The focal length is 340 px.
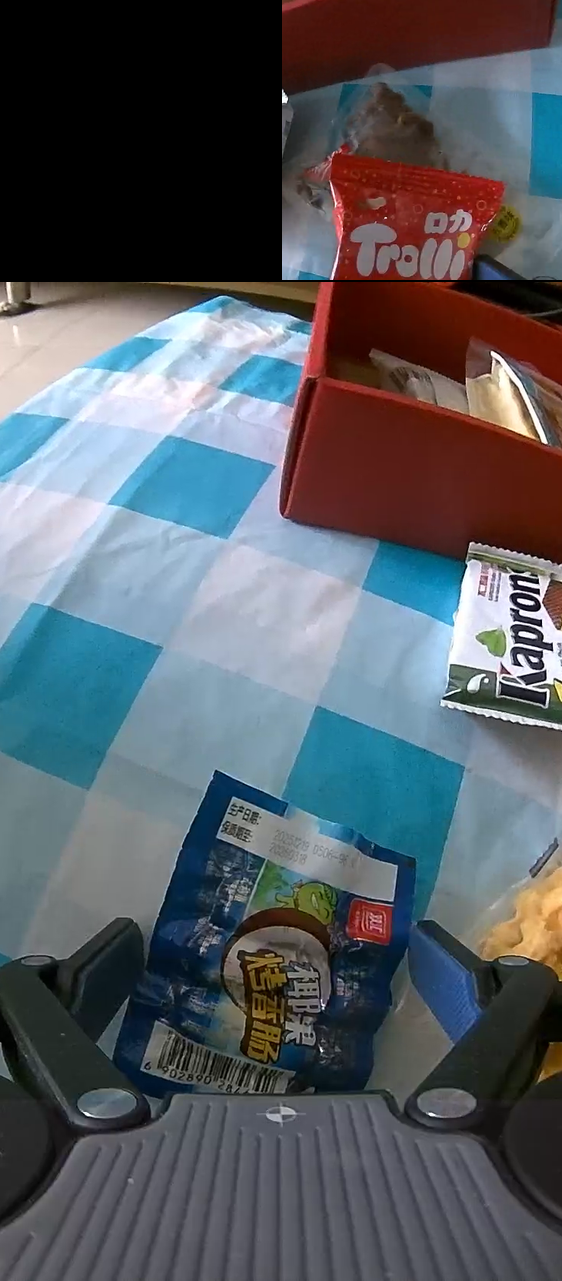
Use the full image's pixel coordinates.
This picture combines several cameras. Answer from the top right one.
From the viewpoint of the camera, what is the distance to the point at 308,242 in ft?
0.549

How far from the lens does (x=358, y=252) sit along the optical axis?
0.116 metres

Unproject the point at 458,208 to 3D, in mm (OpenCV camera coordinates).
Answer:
(14, 25, 124)

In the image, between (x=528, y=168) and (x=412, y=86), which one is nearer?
(x=528, y=168)

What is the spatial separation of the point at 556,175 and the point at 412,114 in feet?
0.254

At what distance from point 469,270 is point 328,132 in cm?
11.3

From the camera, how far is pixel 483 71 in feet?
0.617

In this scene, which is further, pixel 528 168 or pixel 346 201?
pixel 528 168

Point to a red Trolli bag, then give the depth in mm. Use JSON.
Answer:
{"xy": [409, 252], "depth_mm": 119}

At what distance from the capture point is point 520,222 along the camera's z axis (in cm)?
15.4

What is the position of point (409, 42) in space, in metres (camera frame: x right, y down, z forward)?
(-0.006, -0.051, 0.174)

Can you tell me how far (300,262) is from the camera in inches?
6.46

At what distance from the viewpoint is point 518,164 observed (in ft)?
0.542

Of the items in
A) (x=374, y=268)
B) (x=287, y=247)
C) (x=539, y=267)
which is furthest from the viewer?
(x=287, y=247)

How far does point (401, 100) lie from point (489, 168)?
0.057m

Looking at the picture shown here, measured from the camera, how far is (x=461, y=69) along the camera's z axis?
0.191 m

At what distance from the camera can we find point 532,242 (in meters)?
0.150

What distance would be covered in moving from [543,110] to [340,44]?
11.0 cm
